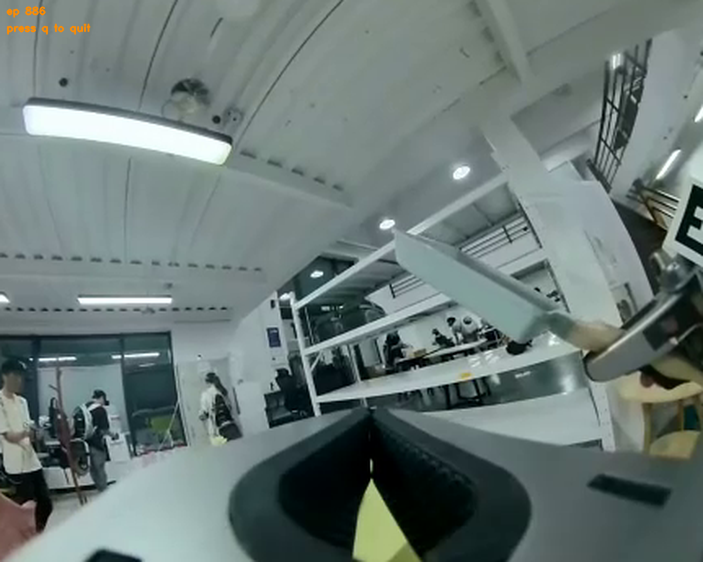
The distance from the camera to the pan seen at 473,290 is 0.20 m.
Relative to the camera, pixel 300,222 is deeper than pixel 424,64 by 1.48 m.
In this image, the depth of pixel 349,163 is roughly 2.17 m.
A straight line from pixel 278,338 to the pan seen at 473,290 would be 5.74 m long.
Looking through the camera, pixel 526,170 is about 1.36 m away.
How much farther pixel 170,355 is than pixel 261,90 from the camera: 2.67 m.
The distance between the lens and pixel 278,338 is 5.49 m.
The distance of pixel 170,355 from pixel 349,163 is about 4.60 m.
